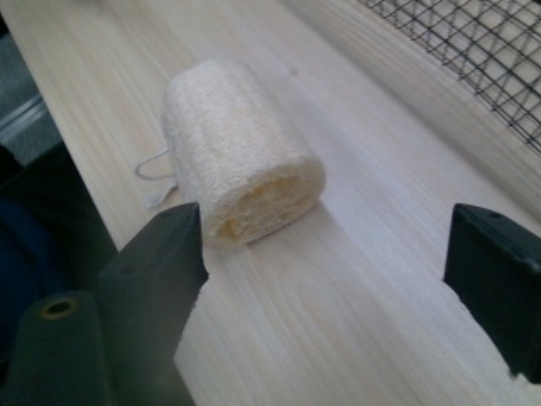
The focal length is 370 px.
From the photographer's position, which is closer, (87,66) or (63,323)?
(63,323)

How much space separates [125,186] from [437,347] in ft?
0.64

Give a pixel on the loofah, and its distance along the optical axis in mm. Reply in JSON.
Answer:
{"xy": [237, 153], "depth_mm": 150}

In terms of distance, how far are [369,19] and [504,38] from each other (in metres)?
0.08

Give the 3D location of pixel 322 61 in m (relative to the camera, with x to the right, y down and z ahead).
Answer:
(0.034, -0.091, 0.235)

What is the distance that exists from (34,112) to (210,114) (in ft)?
4.12

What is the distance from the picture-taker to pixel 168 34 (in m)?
0.28

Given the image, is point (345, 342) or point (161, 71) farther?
point (161, 71)

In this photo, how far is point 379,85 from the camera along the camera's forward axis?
21.8 centimetres

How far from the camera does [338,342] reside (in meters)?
0.17

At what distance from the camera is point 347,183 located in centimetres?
20.0

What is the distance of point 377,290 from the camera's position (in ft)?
0.58

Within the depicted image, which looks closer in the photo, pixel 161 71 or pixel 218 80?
pixel 218 80

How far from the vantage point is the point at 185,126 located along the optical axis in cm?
16.7

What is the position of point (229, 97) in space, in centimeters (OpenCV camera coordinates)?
(-1.8, -4.8, 16.8)

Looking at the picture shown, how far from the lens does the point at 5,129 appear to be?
3.881 ft

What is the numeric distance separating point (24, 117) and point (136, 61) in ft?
3.71

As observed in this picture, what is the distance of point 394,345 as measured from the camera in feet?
0.54
